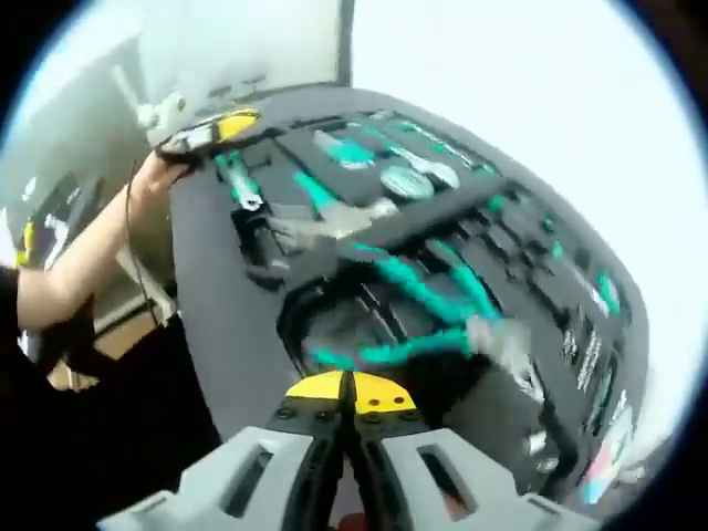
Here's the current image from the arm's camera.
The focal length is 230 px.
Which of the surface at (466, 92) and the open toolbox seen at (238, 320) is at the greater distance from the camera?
surface at (466, 92)
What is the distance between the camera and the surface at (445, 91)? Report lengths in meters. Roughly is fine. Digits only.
0.50
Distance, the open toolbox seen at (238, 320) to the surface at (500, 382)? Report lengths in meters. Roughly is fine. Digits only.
0.20
